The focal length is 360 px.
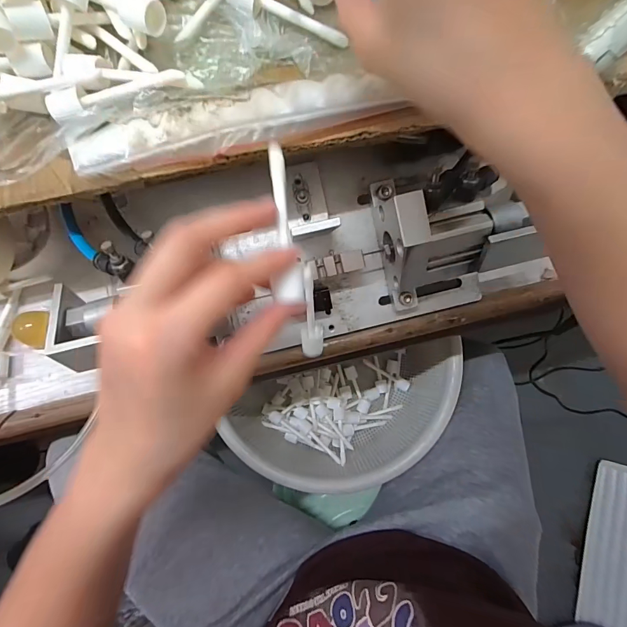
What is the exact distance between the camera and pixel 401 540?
394mm

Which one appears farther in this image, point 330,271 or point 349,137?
point 330,271

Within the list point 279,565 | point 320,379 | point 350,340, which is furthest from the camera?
point 320,379

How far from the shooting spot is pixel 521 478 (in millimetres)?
459

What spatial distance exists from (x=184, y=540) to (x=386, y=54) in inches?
17.43

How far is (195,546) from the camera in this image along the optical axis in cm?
37.7

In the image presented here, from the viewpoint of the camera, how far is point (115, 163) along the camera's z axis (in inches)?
8.71

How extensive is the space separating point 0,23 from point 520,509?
0.610m

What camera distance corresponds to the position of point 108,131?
0.219 m

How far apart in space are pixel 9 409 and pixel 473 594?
0.478 metres

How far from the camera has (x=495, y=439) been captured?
475mm

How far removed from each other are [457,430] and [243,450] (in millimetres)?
284

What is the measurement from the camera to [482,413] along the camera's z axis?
499mm

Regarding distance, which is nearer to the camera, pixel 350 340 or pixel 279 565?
pixel 350 340

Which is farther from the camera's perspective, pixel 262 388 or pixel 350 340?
pixel 262 388

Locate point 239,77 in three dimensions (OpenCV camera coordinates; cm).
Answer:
(-4.7, -15.1, 23.1)

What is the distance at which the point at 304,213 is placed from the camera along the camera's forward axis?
310 mm

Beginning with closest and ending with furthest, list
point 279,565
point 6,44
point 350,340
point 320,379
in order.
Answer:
point 6,44
point 350,340
point 279,565
point 320,379

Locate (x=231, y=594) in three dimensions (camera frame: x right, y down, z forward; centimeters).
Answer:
(-8.3, 28.3, 36.9)

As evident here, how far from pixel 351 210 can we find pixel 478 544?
0.376 meters

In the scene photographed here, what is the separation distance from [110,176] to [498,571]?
50.7 centimetres

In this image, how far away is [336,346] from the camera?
335mm

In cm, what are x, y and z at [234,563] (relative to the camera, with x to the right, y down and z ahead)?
(-8.1, 26.0, 38.0)
